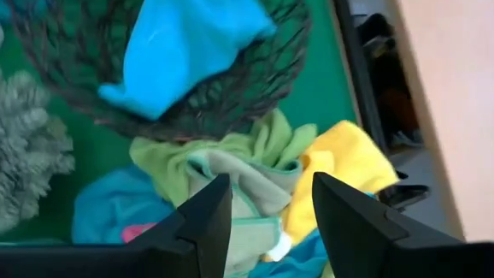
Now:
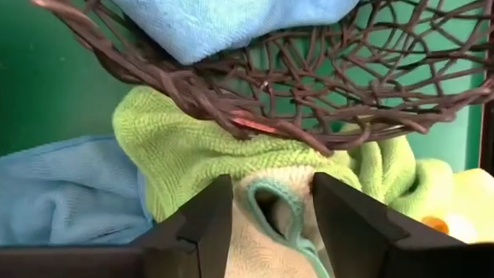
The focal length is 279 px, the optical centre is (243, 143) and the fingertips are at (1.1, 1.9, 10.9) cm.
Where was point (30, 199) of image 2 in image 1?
[101, 205]
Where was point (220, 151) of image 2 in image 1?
[175, 153]
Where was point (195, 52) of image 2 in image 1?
[157, 114]
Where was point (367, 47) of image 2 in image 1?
[252, 75]
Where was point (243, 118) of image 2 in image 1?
[179, 136]
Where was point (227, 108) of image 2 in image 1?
[173, 134]
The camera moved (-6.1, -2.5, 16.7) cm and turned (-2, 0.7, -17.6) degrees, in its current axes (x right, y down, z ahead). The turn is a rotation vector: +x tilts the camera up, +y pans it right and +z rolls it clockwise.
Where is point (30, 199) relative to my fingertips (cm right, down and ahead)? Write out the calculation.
In image 1: (101, 205)
Lens distortion: small
Corrected for the turn = (101, 205) rotated by (2, -0.7, 17.6) degrees = (87, 149)
Disparity in x = 87 - 30 = 57 px
Pixels from centre = 87 - 243 = -156 px
Depth = (focal length × move right - pixels from centre × move ahead) / disparity = (279 × (-6.1) - (-156) × 16.7) / 57 = (-1701.9 - (-2605.2)) / 57 = 903.3 / 57 = 15.8 cm
Right of the camera ≈ -12.2 cm
Down from the camera ≈ 3.3 cm
Offset = (right, down, depth) - fingertips = (-12.2, 3.3, 15.8) - (1.1, 1.9, 10.9) = (-13.3, 1.4, 4.9) cm
Would the fingertips close on that exact spot? no
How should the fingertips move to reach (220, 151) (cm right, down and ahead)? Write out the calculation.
In image 1: (175, 153)
Lens distortion: small
Corrected for the turn = (175, 153) rotated by (2, -0.7, 17.6) degrees = (173, 122)
Disparity in x = 173 - 220 = -47 px
Pixels from centre = 173 - 243 = -70 px
Depth = (focal length × move right - pixels from centre × move ahead) / disparity = (279 × (-6.1) - (-70) × 16.7) / (-47) = (-1701.9 - (-1169)) / (-47) = -532.9 / (-47) = 11.3 cm
Right of the camera = (x - centre x) × depth / focal length = (220 - 243) × 11.3 / 279 = -0.9 cm
Down from the camera = (y - centre y) × depth / focal length = (151 - 143) × 11.3 / 279 = 0.3 cm
Offset = (right, down, depth) - fingertips = (-0.9, 0.3, 11.3) - (1.1, 1.9, 10.9) = (-2.0, -1.6, 0.4) cm
Would the fingertips close on that exact spot? maybe
